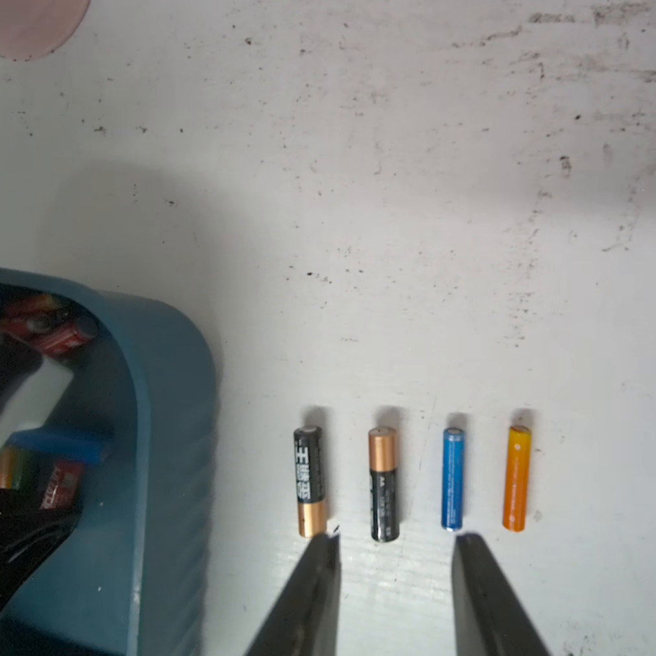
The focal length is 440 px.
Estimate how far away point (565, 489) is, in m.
0.20
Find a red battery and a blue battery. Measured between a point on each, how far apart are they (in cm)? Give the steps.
Red battery: pixel (65, 478), depth ≈ 24.1 cm
Blue battery: pixel (456, 439), depth ≈ 20.0 cm
Offset in the image plane ≈ 21.1 cm
Depth offset = 24.1 - 20.0 = 4.1 cm
Straight-line distance = √(offset in the image plane² + depth offset²) = √(21.1² + 4.1²) = 21.5 cm
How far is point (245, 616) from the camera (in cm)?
23.5
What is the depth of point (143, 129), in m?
0.23
